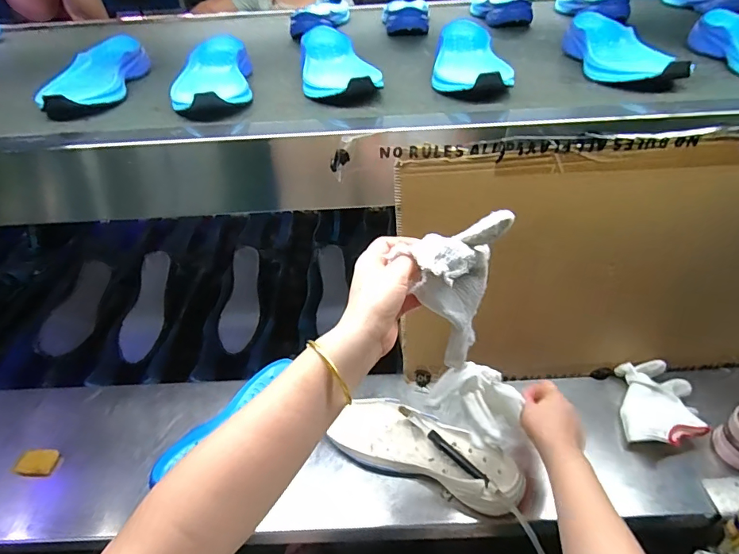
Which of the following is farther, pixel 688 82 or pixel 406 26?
pixel 406 26

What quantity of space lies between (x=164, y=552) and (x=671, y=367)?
76.0 centimetres

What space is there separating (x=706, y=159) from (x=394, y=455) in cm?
52.5

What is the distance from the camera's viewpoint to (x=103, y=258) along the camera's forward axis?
115.5cm

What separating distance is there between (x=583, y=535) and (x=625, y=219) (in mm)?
352

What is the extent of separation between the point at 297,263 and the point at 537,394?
75.7 cm

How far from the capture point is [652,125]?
476 millimetres

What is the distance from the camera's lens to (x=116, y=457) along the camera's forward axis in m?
0.674

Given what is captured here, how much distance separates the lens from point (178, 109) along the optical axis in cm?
53.8

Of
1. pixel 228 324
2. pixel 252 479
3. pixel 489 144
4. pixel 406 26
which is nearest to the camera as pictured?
pixel 252 479

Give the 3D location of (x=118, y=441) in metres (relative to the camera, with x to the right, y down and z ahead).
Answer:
(-0.390, 0.256, 0.689)

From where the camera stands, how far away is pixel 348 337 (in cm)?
34.6

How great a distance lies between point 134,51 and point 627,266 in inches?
30.95

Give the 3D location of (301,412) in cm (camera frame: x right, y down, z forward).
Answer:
(-5.0, 10.0, 32.7)

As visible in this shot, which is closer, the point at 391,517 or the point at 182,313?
the point at 391,517

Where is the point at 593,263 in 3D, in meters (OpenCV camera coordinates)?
(0.289, -0.017, 0.573)

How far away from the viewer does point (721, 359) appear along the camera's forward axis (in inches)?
28.60

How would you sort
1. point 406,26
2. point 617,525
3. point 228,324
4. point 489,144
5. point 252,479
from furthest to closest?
point 228,324 > point 406,26 > point 489,144 > point 617,525 > point 252,479

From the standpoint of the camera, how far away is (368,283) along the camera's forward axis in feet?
1.234

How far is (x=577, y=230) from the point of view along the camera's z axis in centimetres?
54.7

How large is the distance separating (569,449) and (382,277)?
290 millimetres

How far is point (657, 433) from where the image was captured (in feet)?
1.986
